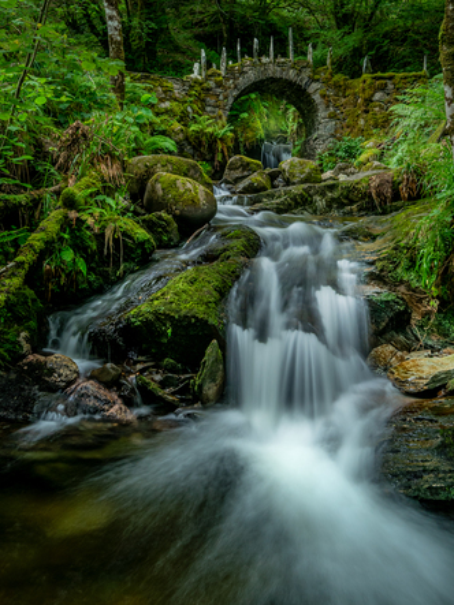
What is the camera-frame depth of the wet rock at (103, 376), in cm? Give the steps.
Edges: (92, 370), (117, 381)
Real size across the line of sight ≈ 27.0 cm
Size in pixels = sqrt((117 - 92)^2 + (381 - 370)^2) = 27 px
Focal length ≈ 370 px
Distance from the camera = focal length * real size / size in pixels = 370 * 27.0 / 27 = 370.0 cm
